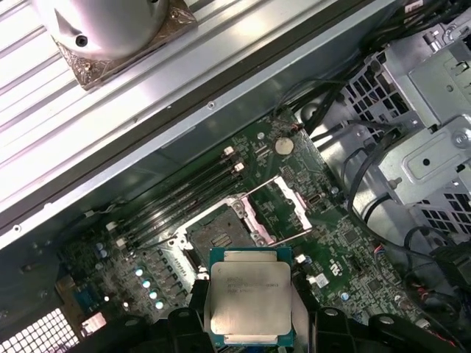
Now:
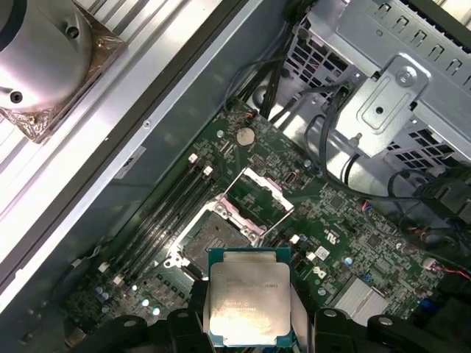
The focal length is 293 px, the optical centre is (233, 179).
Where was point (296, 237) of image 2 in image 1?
[302, 258]
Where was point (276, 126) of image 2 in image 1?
[315, 145]
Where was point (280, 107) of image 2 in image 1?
[325, 129]
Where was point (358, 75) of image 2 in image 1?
[415, 122]
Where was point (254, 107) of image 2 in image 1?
[300, 121]
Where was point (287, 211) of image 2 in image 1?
[303, 230]
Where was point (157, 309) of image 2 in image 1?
[147, 282]
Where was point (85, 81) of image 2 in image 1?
[148, 46]
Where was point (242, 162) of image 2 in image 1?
[272, 170]
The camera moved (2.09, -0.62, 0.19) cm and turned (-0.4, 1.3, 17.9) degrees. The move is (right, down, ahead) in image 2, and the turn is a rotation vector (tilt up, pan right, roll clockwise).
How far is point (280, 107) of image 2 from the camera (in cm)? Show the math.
In image 1: (325, 129)
Lens distortion: small
Corrected for the turn = (325, 129) rotated by (0.4, -1.3, -17.9) degrees = (298, 103)
Disparity in x = 298 − 280 = 18 px
Pixels from centre = 298 − 233 = 65 px
Depth = (focal length × move right − pixels from centre × move ahead) ÷ disparity = (293 × 2.09 − 65 × 0.19) ÷ 18 = (612.37 − 12.35) ÷ 18 = 600.02 ÷ 18 = 33.3 cm
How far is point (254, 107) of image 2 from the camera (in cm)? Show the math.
In image 1: (300, 121)
Lens distortion: small
Corrected for the turn = (300, 121) rotated by (0.4, -1.3, -17.9) degrees = (272, 102)
Disparity in x = 272 − 254 = 18 px
Pixels from centre = 272 − 233 = 39 px
Depth = (focal length × move right − pixels from centre × move ahead) ÷ disparity = (293 × 2.09 − 39 × 0.19) ÷ 18 = (612.37 − 7.41) ÷ 18 = 604.96 ÷ 18 = 33.6 cm
